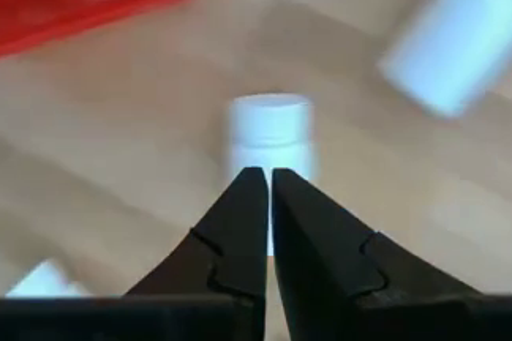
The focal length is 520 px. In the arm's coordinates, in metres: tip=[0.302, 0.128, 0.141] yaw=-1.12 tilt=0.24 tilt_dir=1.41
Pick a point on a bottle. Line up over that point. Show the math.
Bottle: pixel (269, 142)
Going straight down, the gripper lands at: (311, 77)
Gap right in the picture ≈ -0.016 m
Gap up in the picture ≈ -0.024 m
Picture right, in the arm's axes = (cos(yaw), sin(yaw)) = (cos(-1.12), sin(-1.12)) = (0.436, -0.900)
Picture up, in the arm's axes = (-sin(yaw), cos(yaw)) = (0.900, 0.436)
Move = gap right × picture right + gap up × picture up = -0.016 × (0.436, -0.900) + (-0.024) × (0.900, 0.436) = (-0.029, 0.004) m
Goal = tip + move = (0.302, 0.128) + (-0.029, 0.004) = (0.273, 0.132) m
Distance to move = √((-0.029)² + 0.004²) = 0.029 m
Lined up already (within 0.02 m)? 0.029 ≥ 0.02, so no
